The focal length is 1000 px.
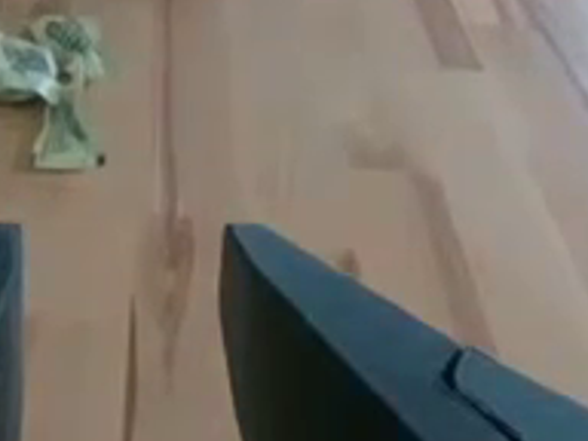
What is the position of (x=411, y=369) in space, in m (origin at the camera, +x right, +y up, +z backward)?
(0.008, -0.010, -0.076)

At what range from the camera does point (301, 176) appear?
44.4cm

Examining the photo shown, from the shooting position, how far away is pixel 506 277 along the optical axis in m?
0.419

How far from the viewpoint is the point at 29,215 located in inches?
15.28

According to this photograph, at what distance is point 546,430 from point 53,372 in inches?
11.12

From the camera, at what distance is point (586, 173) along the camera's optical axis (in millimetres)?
489

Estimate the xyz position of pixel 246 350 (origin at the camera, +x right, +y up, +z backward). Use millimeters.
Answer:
(-5, -12, -99)

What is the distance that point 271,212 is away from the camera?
16.58 inches

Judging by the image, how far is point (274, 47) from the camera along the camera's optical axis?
0.526 m

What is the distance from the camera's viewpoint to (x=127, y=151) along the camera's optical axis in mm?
433

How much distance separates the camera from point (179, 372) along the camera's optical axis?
1.134 feet

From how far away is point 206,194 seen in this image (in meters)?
0.422

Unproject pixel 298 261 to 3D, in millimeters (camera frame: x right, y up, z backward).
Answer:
(0, -4, -98)
